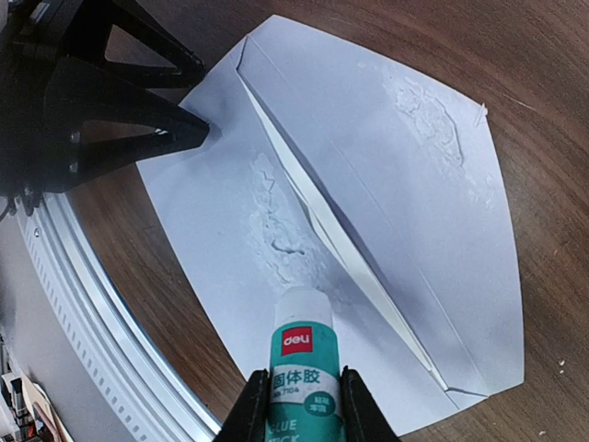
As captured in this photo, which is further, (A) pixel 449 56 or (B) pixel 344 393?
(A) pixel 449 56

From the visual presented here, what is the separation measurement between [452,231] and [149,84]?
173mm

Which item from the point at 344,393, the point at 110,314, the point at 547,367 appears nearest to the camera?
the point at 344,393

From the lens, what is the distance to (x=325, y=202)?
0.139m

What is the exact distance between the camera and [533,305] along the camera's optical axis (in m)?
0.106

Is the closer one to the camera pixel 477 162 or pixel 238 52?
pixel 477 162

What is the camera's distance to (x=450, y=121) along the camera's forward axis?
0.379ft

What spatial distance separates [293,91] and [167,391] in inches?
8.55

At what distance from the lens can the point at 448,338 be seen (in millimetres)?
121

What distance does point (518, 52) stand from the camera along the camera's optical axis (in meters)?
0.100

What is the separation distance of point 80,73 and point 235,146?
8.7 centimetres

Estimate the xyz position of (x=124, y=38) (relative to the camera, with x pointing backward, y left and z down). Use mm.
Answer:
(-195, 141, -146)

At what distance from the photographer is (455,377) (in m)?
0.120

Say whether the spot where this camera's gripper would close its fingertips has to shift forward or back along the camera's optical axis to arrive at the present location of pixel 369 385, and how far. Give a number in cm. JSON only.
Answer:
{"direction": "forward", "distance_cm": 4.4}

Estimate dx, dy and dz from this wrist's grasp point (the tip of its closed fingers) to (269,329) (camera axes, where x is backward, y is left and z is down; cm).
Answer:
(-6.3, 1.7, 0.2)

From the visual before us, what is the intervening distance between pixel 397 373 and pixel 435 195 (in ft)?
0.274

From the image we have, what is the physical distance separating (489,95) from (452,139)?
2.7 cm

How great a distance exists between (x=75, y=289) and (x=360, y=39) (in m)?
0.297

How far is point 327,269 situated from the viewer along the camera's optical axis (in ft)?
0.461

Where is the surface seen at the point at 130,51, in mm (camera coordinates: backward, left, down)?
(-191, 129, -129)

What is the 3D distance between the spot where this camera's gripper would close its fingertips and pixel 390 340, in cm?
5.6

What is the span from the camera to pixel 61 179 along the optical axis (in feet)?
0.357

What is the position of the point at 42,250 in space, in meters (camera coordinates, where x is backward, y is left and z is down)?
(-0.260, 0.279, 0.034)

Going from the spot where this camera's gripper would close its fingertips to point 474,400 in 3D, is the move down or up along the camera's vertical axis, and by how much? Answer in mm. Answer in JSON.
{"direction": "down", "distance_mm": 32}

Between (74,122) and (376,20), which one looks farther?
(376,20)

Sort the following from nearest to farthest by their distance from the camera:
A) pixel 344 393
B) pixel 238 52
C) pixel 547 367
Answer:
pixel 344 393 → pixel 547 367 → pixel 238 52

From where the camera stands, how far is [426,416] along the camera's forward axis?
0.125 metres
